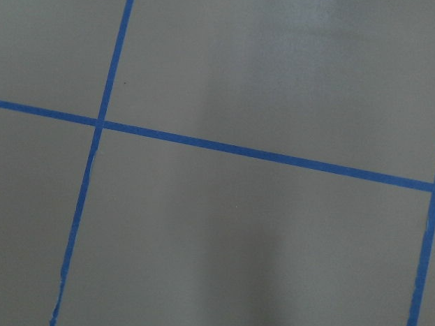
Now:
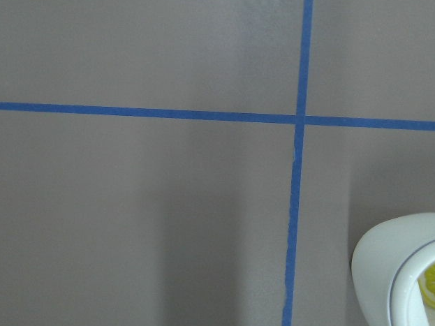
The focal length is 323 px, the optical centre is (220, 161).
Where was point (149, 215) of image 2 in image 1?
[264, 261]
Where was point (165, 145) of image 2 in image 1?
[289, 193]
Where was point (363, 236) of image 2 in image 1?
out of view
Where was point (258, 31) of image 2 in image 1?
[402, 91]
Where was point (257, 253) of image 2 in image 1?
[375, 319]
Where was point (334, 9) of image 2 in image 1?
out of view
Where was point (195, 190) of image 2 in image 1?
[316, 244]
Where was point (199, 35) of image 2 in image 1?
[338, 86]
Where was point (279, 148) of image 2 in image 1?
[412, 214]
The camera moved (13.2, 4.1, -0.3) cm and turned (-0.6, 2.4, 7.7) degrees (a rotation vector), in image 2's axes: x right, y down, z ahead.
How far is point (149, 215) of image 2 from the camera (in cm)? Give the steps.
Match in image 1: (264, 261)
Lens distortion: small
Corrected for the turn = (264, 261) rotated by (0.6, -2.4, -7.7) degrees = (263, 251)
Parallax in x = 263 − 149 = 114 px
Pixels from centre = 263 − 220 = 43 px
Depth = (focal length × move right − pixels from centre × move ahead) ÷ parallax = (323 × 13.2 − 43 × (-0.3)) ÷ 114 = (4263.6 − (-12.9)) ÷ 114 = 4276.5 ÷ 114 = 37.5 cm
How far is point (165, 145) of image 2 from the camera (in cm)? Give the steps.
Match in image 1: (289, 193)
Lens distortion: small
Corrected for the turn = (289, 193) rotated by (0.6, -2.4, -7.7) degrees = (278, 181)
Parallax in x = 278 − 165 = 113 px
Pixels from centre = 278 − 220 = 58 px
Depth = (focal length × move right − pixels from centre × move ahead) ÷ parallax = (323 × 13.2 − 58 × (-0.3)) ÷ 113 = (4263.6 − (-17.4)) ÷ 113 = 4281 ÷ 113 = 37.9 cm
